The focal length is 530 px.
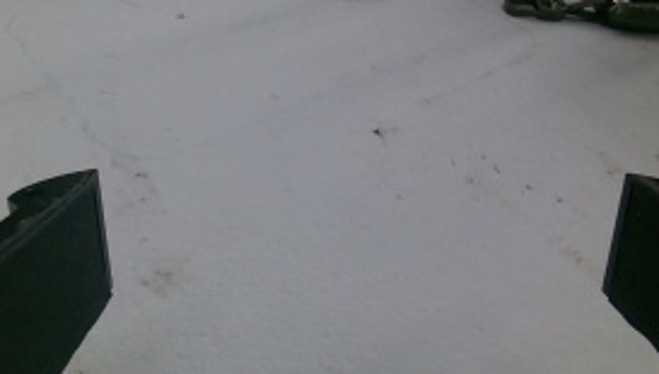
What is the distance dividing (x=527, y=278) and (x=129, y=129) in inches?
7.51

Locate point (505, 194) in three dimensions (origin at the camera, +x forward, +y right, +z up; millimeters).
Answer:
(248, 81, -3)

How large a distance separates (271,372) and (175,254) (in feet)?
0.197

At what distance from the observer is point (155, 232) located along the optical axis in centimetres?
20.5

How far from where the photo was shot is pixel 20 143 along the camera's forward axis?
23.3cm

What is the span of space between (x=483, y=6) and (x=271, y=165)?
0.247 m

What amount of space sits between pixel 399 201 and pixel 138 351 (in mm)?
123

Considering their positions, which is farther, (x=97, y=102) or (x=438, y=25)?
(x=438, y=25)

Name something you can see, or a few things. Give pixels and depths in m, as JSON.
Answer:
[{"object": "fob", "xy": [640, 10], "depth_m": 0.378}]

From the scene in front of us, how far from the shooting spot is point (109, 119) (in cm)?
25.3

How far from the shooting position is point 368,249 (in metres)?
0.213

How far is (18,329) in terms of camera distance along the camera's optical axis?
0.216 feet

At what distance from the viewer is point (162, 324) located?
0.177 metres

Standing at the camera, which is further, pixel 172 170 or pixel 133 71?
pixel 133 71

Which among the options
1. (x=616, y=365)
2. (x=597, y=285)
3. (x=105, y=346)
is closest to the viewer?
(x=105, y=346)

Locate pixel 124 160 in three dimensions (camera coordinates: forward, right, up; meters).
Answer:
(0.234, -0.093, 0.012)

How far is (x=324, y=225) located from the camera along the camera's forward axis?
0.720 ft

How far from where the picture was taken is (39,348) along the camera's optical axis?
7.0 cm
